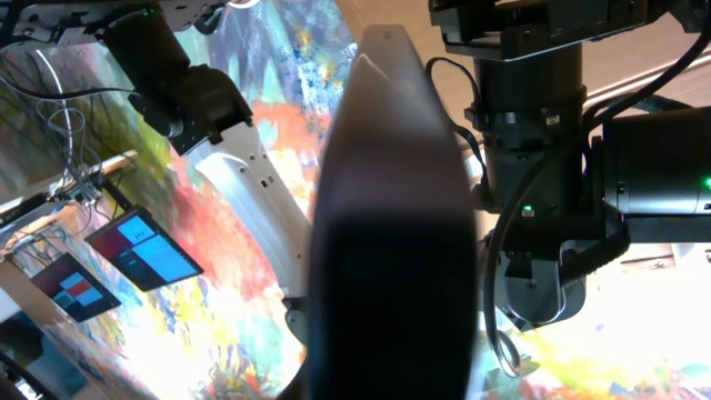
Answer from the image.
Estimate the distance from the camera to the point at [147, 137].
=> approx. 1405 mm
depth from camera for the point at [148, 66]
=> approx. 332 mm
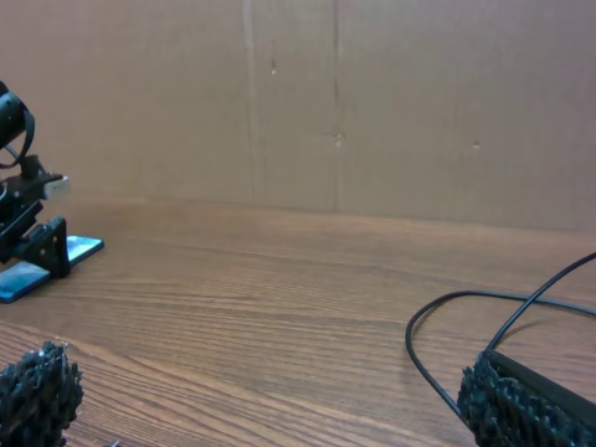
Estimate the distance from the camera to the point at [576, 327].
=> approx. 383 mm
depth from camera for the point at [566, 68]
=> approx. 485 mm
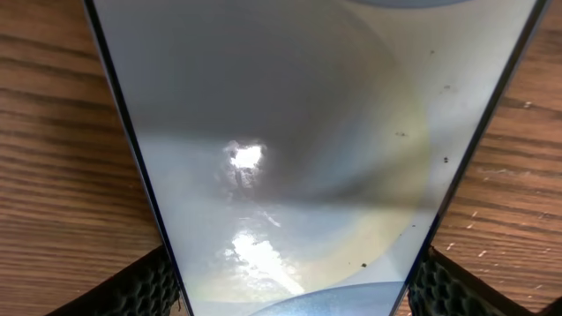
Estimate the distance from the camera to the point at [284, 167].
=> approx. 69 mm
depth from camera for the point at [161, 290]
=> approx. 83 mm
